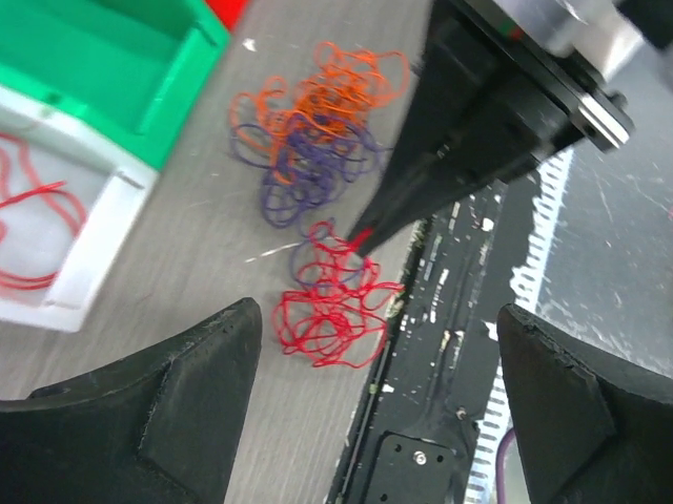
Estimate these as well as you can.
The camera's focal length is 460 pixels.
Is the gripper going to be short of the green plastic bin at pixel (110, 58) even after moving 160 millimeters in the direction it points? Answer yes or no. Answer: yes
The green plastic bin at pixel (110, 58) is on the left or the right of the end effector? Answer: left
